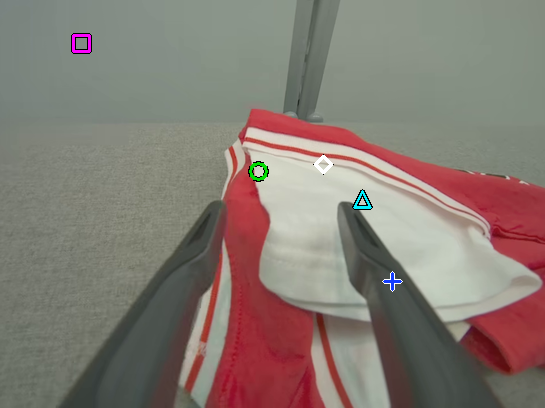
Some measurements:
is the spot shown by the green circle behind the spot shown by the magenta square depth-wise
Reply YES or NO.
NO.
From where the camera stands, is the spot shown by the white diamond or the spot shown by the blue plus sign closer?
spot shown by the blue plus sign
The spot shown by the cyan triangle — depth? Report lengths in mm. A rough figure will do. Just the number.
156
